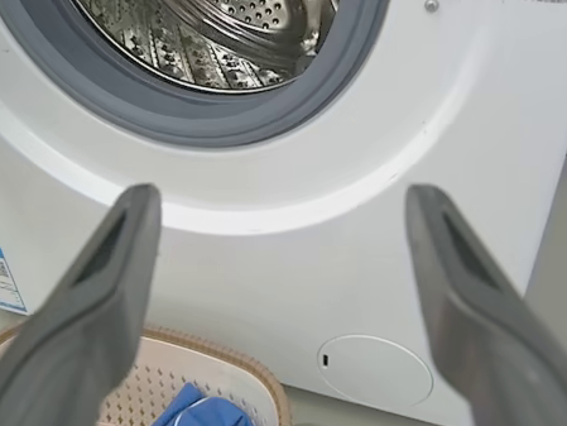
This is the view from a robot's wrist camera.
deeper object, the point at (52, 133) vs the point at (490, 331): point at (52, 133)
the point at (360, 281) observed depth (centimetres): 55.0
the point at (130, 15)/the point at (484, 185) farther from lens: point at (130, 15)
